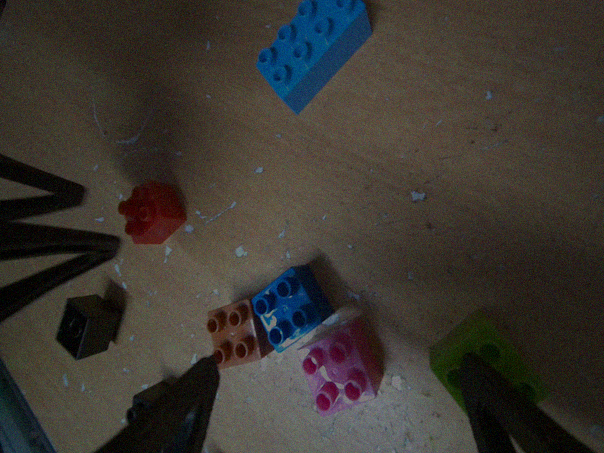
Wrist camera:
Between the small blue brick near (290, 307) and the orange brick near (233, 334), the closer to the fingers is the small blue brick.
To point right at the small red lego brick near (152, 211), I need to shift 12 centimetres left and 2 centimetres up.
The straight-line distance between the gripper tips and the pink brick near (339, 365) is 3 centimetres.
